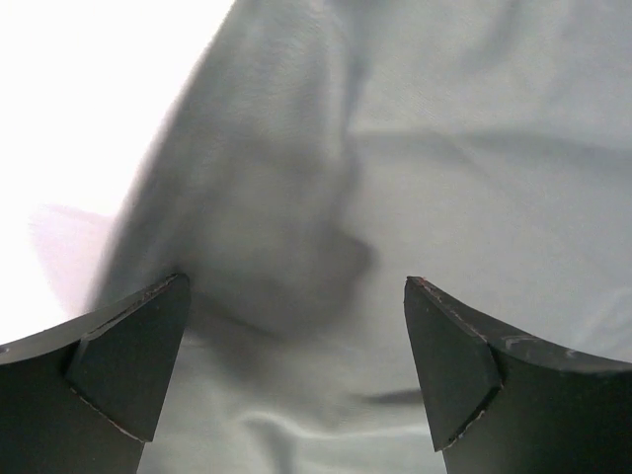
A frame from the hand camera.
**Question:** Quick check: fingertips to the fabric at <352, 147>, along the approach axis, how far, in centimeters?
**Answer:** 4.3

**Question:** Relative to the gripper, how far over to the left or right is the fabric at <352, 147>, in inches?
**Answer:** right by 0.9

